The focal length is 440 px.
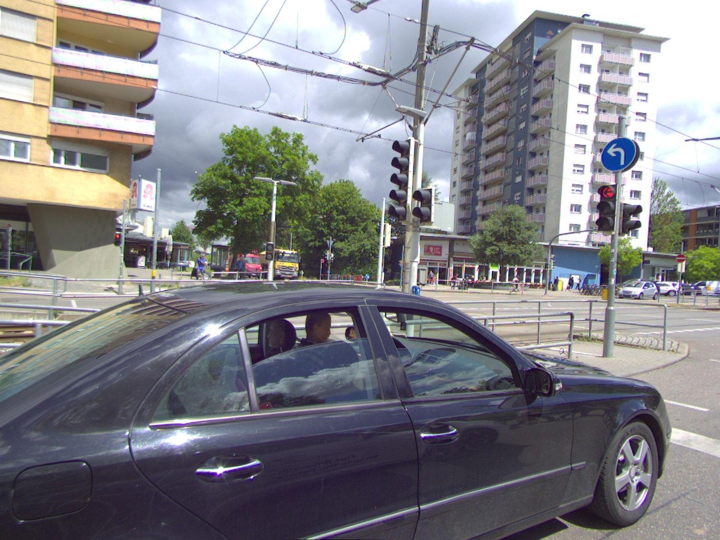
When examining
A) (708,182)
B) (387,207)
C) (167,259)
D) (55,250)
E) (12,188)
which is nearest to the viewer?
(387,207)

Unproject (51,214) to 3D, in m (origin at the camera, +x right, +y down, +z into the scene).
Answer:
(-15.96, -2.74, 22.13)

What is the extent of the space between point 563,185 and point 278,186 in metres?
50.5

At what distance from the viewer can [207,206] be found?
31746mm

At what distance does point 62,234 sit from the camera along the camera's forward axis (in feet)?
73.5

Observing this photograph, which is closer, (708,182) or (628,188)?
(708,182)

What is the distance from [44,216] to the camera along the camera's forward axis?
2197cm

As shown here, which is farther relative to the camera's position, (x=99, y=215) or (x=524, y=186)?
(x=524, y=186)

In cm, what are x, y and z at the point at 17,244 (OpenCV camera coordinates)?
(-1909, -139, 2371)

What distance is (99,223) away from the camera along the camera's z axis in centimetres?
2328

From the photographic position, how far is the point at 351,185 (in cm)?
6440

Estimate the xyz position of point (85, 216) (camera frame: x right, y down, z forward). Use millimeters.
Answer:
(-14678, -2766, 22936)

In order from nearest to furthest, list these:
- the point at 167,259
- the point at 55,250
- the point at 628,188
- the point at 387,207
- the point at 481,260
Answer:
1. the point at 387,207
2. the point at 55,250
3. the point at 167,259
4. the point at 481,260
5. the point at 628,188

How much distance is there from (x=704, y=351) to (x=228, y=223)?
2592 cm

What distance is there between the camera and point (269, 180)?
29.7 meters

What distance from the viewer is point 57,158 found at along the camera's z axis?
69.8ft

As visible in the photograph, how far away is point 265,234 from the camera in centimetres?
1414

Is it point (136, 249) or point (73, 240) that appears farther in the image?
point (136, 249)

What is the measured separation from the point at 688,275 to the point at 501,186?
2913 cm

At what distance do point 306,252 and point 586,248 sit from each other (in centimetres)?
3926

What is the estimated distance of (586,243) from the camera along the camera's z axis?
61042mm

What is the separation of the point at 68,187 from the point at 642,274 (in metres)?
70.5

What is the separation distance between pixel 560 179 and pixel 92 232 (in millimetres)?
61375
